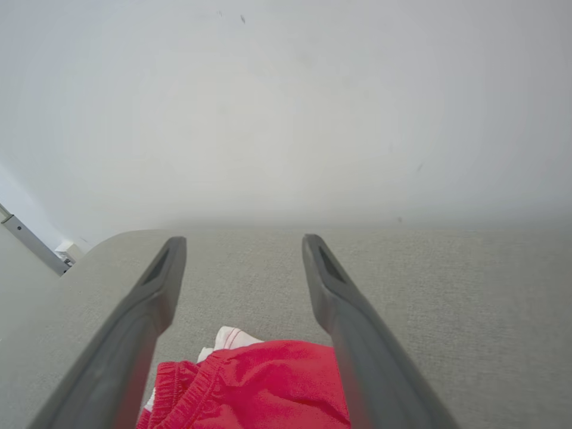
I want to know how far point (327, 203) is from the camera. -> 52.0 centimetres.
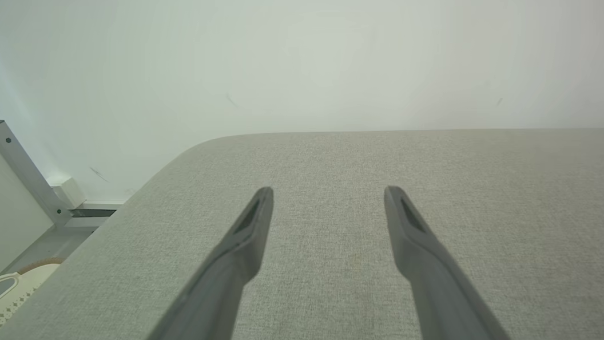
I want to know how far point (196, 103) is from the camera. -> 69.6 centimetres.
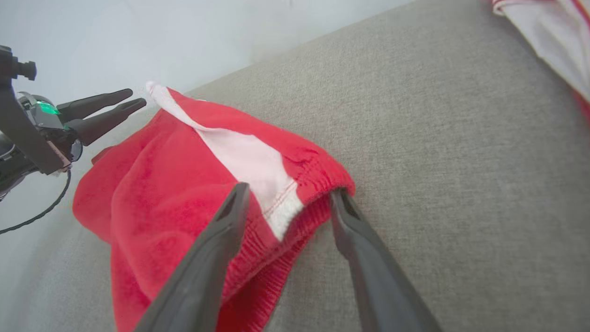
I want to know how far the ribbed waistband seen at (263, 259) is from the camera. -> 11.3 centimetres.
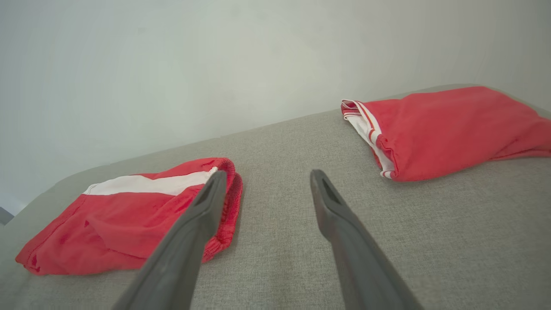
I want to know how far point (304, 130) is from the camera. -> 37.5 centimetres.
